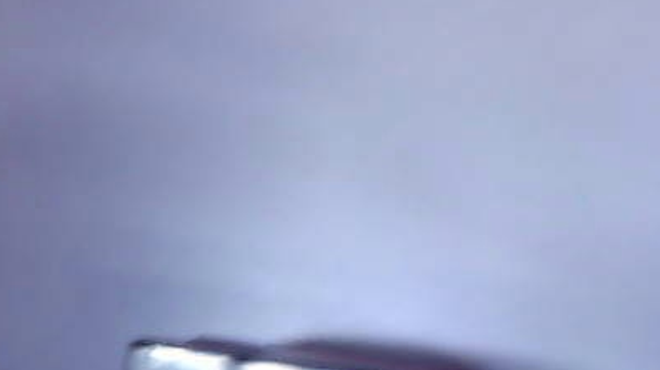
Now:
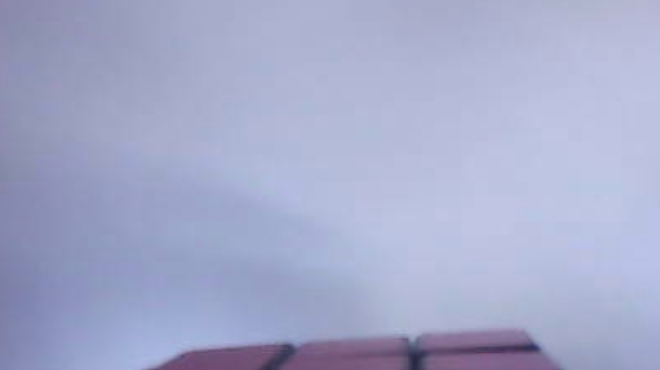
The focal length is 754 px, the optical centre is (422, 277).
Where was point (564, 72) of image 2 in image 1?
out of view
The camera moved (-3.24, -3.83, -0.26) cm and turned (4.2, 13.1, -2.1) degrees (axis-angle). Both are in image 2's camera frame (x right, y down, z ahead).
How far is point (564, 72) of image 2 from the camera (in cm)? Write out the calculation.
Match in image 1: out of view, so can't triangulate
Depth by eye ≈ 19.0 cm
